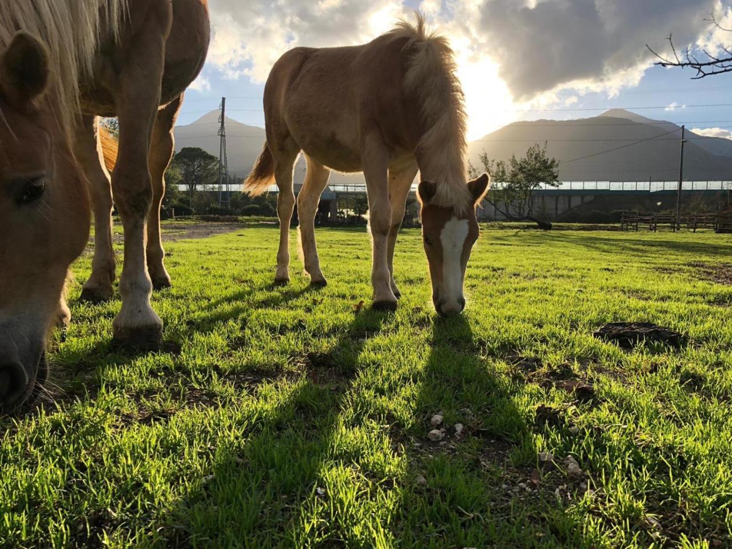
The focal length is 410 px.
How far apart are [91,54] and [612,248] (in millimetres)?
15448

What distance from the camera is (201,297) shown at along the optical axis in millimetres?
4246

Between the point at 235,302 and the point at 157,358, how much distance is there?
1669mm

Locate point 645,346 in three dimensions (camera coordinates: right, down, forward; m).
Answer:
(1.98, 0.51, 2.90)

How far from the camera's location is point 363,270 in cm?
675

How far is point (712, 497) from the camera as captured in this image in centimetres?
132

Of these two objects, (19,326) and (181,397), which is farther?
(181,397)

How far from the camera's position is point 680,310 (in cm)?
402

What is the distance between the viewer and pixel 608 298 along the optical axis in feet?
15.4

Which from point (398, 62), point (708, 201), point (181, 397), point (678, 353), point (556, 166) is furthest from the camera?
point (708, 201)

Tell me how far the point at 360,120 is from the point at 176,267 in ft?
12.5

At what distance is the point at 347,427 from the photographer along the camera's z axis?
176 cm

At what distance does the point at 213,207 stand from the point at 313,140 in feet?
120

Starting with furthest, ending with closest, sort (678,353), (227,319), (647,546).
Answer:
(227,319) → (678,353) → (647,546)

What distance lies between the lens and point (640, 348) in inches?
111

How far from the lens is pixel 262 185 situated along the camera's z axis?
6965 mm

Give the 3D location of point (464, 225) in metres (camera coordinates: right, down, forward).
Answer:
(0.85, -0.43, 3.52)

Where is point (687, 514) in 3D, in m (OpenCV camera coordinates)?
(1.01, 0.75, 1.29)

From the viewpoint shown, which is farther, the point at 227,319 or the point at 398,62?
the point at 398,62

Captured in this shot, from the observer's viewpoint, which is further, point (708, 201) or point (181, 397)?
point (708, 201)

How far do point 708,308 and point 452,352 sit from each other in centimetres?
330

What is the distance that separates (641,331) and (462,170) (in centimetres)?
195

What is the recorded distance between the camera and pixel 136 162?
2.67 meters
